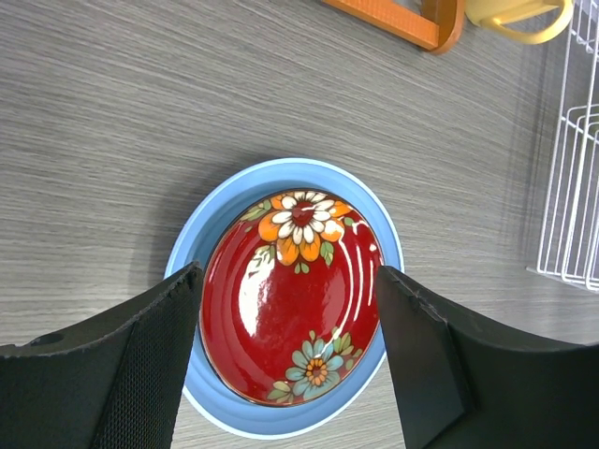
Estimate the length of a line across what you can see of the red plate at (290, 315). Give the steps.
Actual size: about 15.2 cm
Edges: (282, 405), (298, 191)
Size in the image = sqrt((298 - 282)^2 + (405 - 191)^2) = 215 px
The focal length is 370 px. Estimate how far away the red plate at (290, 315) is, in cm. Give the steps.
Depth = focal length * actual size / size in the image = 370 * 15.2 / 215 = 26.2 cm
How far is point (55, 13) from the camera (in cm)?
19.9
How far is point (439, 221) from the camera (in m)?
0.375
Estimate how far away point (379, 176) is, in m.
0.328
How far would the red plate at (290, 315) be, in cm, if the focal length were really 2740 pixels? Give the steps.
Depth = focal length * actual size / size in the image = 2740 * 15.2 / 215 = 193.7 cm
